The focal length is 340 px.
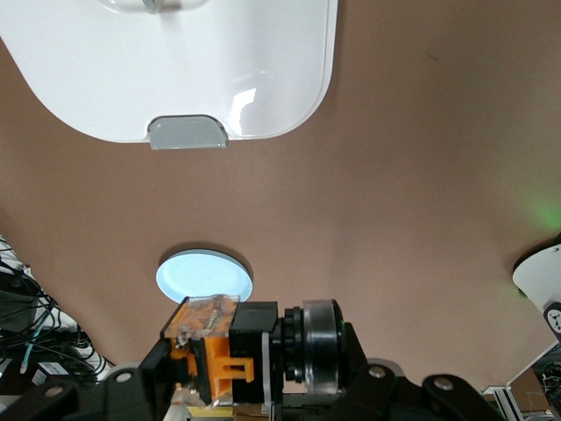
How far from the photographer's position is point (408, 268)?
656 millimetres

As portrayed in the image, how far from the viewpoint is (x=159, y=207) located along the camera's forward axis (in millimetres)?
550

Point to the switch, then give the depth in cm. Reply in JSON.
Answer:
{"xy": [188, 132], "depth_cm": 28.1}

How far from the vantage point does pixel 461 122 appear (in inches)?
17.55

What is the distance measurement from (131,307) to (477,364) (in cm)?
93.6

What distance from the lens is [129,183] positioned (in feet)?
1.699

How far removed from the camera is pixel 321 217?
564 millimetres

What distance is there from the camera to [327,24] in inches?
9.18

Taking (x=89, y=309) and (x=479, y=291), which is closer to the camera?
(x=479, y=291)

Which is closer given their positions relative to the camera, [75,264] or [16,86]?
[16,86]

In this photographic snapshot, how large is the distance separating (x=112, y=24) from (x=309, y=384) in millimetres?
253

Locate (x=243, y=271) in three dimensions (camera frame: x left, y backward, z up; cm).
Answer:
(7.4, -64.2, -11.3)

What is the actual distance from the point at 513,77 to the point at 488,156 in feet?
0.374

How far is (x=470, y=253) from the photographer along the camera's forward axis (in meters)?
0.623

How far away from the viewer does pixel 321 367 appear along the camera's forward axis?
118 mm

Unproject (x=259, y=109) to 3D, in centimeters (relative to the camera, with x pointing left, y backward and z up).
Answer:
(1.9, -27.0, 8.2)

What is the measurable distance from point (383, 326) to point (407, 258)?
0.255m
